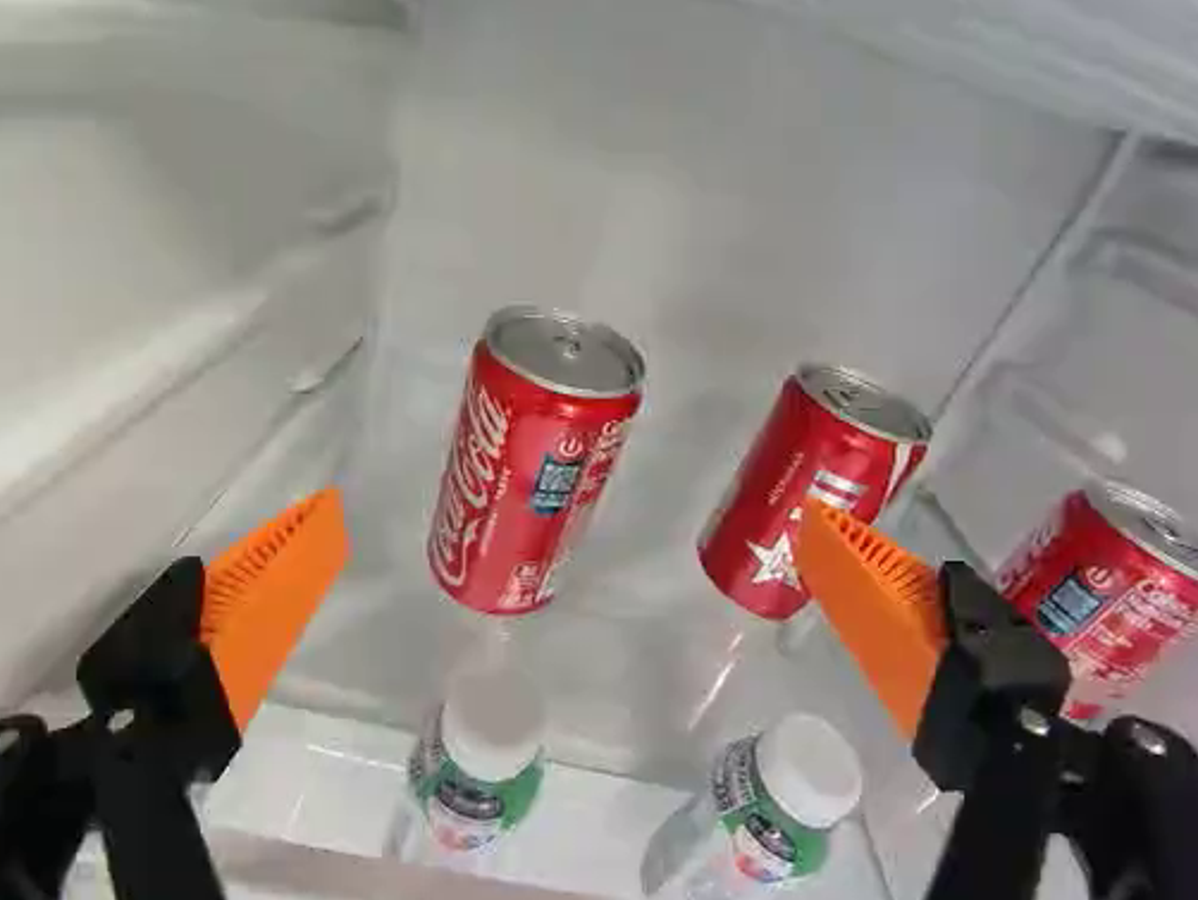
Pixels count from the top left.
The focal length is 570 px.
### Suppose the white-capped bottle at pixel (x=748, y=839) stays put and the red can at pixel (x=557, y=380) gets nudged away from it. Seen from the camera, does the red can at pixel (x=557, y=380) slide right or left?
left

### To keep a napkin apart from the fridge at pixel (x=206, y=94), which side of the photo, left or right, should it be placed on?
right

